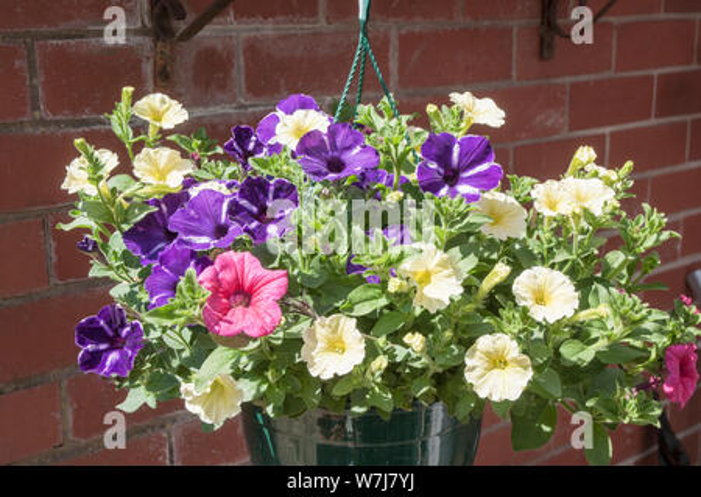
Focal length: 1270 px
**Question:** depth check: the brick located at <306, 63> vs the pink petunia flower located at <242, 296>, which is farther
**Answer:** the brick

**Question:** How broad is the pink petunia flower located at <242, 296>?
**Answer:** ~0.08 metres

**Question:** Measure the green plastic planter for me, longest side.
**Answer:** ~0.23 metres

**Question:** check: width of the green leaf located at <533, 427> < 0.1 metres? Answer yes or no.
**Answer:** yes

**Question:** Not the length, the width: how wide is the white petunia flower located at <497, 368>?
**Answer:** ~0.07 metres

